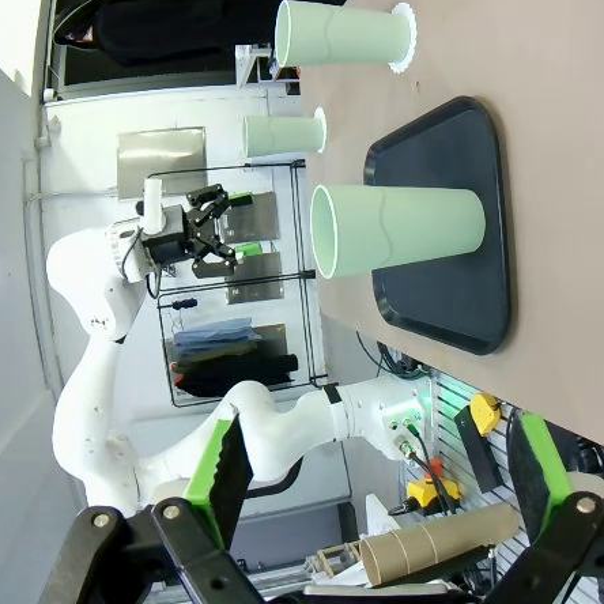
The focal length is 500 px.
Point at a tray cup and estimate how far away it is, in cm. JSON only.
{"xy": [393, 231], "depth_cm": 43.7}
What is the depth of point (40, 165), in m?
3.434
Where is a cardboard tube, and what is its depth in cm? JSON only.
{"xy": [442, 538], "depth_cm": 66.8}
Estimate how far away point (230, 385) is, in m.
4.069
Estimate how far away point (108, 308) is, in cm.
65.6
